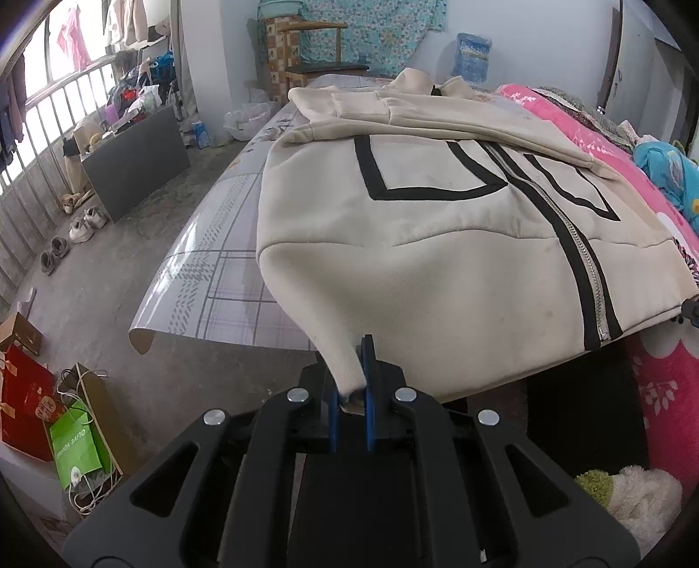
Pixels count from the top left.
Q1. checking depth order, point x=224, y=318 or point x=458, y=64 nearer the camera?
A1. Point x=224, y=318

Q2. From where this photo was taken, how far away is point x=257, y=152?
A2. 25.2 cm

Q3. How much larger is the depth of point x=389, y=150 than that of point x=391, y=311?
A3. 11.2 cm

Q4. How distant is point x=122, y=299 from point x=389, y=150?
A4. 99.9 cm

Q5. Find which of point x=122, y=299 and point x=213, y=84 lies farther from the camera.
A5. Point x=213, y=84

